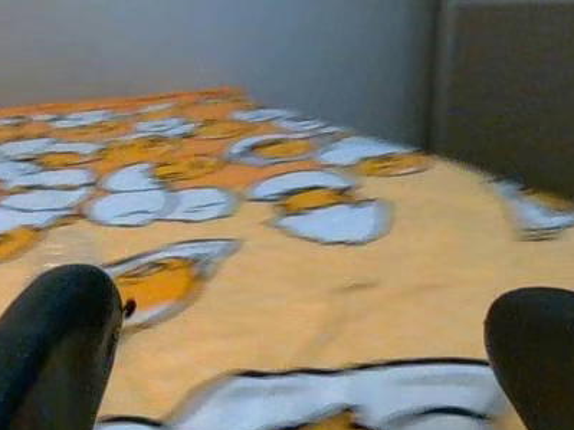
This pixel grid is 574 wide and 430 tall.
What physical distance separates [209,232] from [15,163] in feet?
1.630

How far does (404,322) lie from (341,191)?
11.29 inches

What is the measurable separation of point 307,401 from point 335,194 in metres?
0.367

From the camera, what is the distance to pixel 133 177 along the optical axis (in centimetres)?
84.2

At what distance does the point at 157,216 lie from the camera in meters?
0.687

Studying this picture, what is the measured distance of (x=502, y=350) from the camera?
10.0cm

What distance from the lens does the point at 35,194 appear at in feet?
2.602

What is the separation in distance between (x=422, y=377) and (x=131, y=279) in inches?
10.59

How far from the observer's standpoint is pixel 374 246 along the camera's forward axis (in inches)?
22.56

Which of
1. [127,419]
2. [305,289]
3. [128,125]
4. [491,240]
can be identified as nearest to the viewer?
[127,419]

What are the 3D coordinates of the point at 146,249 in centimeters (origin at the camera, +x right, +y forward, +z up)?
(-14.5, 59.4, -3.6)

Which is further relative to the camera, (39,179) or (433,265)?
(39,179)

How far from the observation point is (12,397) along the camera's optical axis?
0.205ft

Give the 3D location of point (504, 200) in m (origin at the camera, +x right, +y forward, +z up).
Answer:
(0.244, 0.677, 0.015)

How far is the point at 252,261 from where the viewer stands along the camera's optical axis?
554 mm

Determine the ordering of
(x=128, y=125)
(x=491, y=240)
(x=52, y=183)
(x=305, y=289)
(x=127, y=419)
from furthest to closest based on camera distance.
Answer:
(x=128, y=125), (x=52, y=183), (x=491, y=240), (x=305, y=289), (x=127, y=419)

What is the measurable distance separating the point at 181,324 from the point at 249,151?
0.518 metres

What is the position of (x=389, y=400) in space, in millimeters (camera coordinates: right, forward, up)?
(69, 395, -127)

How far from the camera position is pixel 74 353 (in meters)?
0.079

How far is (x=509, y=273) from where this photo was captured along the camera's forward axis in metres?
0.525

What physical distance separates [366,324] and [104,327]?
37.9cm

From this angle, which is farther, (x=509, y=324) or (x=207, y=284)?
(x=207, y=284)

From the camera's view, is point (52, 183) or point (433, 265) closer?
point (433, 265)
